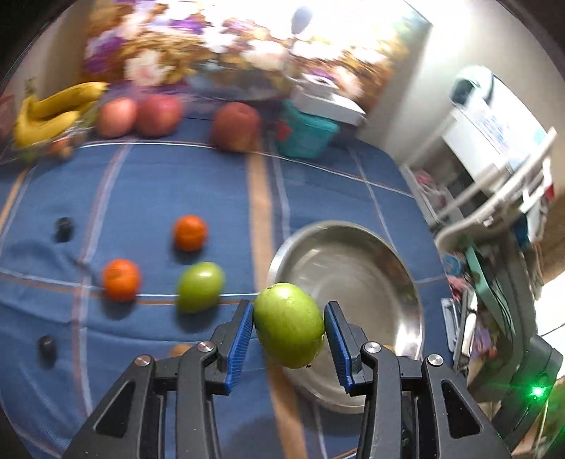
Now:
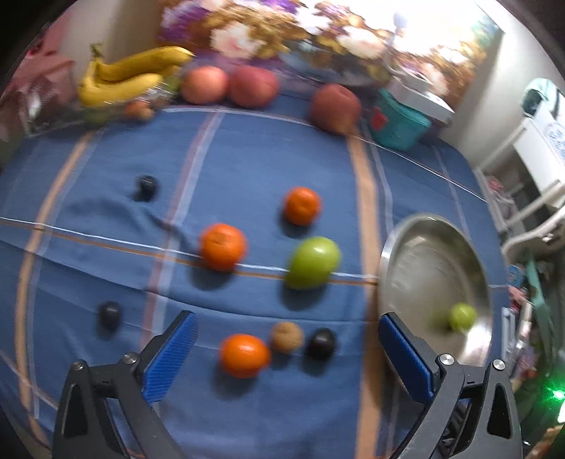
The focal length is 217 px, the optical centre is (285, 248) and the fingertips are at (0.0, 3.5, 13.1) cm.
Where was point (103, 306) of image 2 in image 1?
[41, 340]
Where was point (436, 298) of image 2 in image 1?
[352, 303]
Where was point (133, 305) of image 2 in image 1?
[64, 337]
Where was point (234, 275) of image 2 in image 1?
[135, 304]
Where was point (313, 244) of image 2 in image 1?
[196, 270]
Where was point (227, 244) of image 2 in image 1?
[122, 278]
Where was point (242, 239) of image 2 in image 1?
[135, 272]
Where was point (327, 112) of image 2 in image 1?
[225, 132]
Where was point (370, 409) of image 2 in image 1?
[288, 422]
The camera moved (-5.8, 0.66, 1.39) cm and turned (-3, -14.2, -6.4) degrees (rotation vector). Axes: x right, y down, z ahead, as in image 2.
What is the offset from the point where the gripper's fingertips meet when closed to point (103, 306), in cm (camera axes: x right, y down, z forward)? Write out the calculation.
In image 1: (41, 340)
Lens distortion: too large to triangulate
Depth ≈ 13.4 cm
Right of the camera ≈ -15.9 cm
Down from the camera ≈ 5.1 cm
From the fingertips = (right, down, depth) − fingertips = (-15.9, 5.1, 13.4) − (0.0, 3.5, 13.1) = (-15.9, 1.6, 0.3) cm
Between the fingers? no
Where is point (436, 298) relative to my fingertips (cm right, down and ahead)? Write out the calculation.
In image 1: (352, 303)
Lens distortion: too large to triangulate
Depth ≈ 22.7 cm
Right of the camera ≈ 19.6 cm
Down from the camera ≈ 6.5 cm
From the fingertips = (right, down, depth) − fingertips = (19.6, 6.5, 22.7) − (0.0, 3.5, 13.1) = (19.6, 3.0, 9.6) cm
Between the fingers? no
